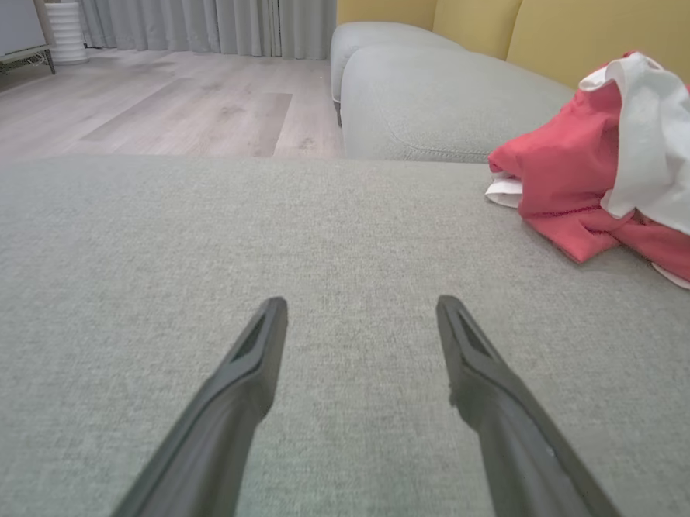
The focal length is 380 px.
For the log: distance between the garment at pixel (639, 177) and point (531, 449)?
Answer: About 8.0 in.
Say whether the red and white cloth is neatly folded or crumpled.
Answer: crumpled
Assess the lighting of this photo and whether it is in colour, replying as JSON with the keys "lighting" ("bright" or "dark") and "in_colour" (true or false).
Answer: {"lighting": "bright", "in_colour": true}
Which is closest to the camera between point (307, 481) and point (531, 449)?
Answer: Should be point (531, 449).
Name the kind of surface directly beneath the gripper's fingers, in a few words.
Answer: grey fabric upholstery
Is the camera more than 5 in away from point (534, 457)? (yes/no)
Answer: No.
What's the range from the camera to the garment at pixel (639, 177)?
Answer: The garment at pixel (639, 177) sits about 7.8 in away.
